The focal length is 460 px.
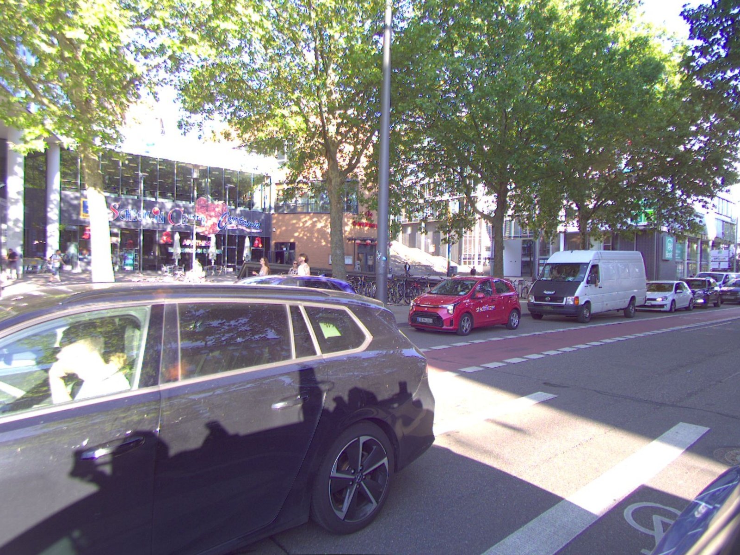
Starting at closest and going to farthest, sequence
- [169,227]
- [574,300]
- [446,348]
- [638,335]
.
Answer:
1. [446,348]
2. [638,335]
3. [574,300]
4. [169,227]

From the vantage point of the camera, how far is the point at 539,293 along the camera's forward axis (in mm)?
16407

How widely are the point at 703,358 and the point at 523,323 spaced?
5690 mm

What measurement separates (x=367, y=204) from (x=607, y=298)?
9.29 meters

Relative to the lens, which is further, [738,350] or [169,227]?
[169,227]

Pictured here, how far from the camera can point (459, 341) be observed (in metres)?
10.5

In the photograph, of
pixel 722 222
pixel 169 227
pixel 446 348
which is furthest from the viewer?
pixel 722 222

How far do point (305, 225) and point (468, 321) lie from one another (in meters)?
34.7

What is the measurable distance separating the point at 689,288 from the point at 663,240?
120ft

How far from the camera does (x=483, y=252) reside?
72.6 meters

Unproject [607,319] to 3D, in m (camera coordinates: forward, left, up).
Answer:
(16.57, -8.20, -1.39)

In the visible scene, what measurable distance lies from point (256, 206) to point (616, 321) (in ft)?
125

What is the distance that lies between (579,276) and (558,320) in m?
1.78

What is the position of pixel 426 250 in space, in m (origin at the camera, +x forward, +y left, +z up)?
(80.07, -9.54, 4.43)

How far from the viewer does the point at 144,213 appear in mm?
37788

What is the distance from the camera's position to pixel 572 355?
8.93 meters

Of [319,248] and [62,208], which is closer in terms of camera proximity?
[62,208]

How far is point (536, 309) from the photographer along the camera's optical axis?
1640 cm

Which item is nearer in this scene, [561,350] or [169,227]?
[561,350]

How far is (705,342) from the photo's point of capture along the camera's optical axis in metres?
11.0

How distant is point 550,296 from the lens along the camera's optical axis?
16107 mm

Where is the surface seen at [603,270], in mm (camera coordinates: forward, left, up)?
(16720, -8166, 233)

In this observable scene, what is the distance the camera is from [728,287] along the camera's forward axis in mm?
30316
